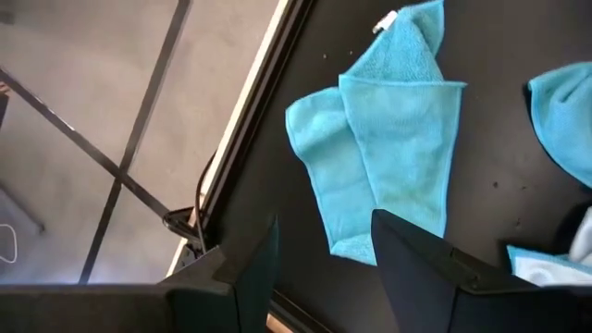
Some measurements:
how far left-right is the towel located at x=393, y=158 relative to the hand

Right by 94 mm

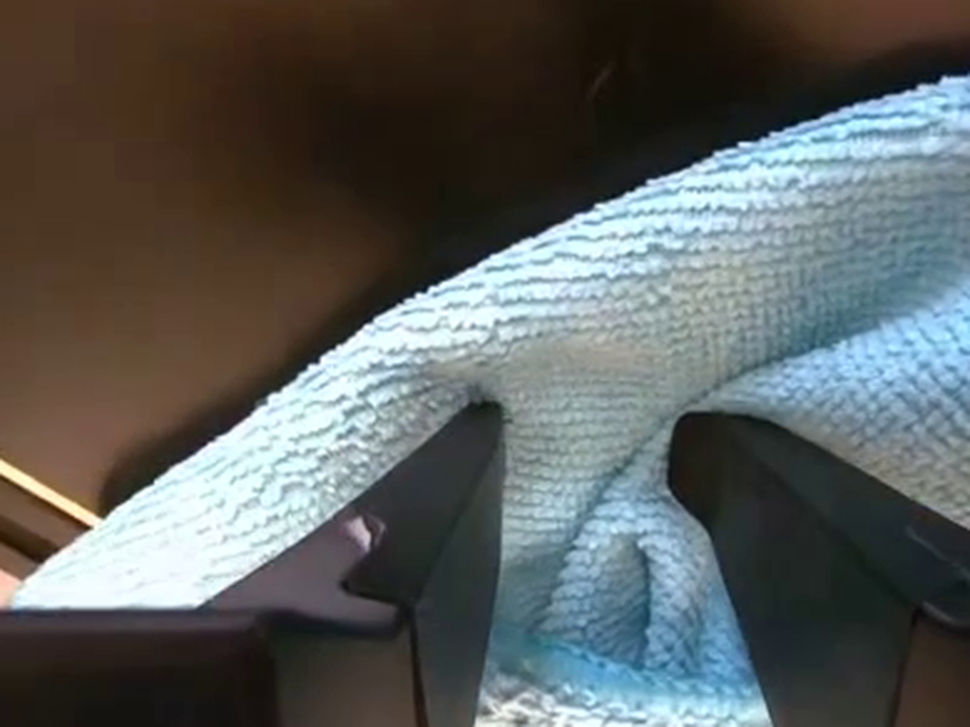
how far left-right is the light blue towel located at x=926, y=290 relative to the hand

Right by 31 mm

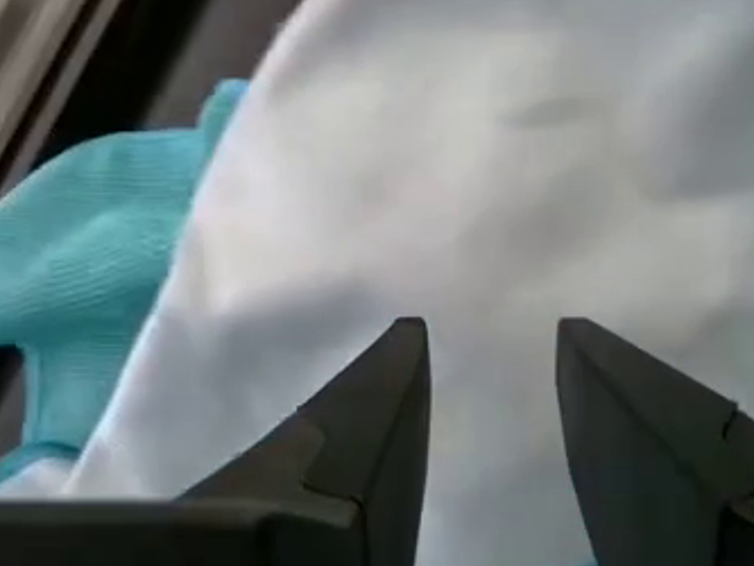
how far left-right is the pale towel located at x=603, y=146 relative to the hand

Right by 24 mm

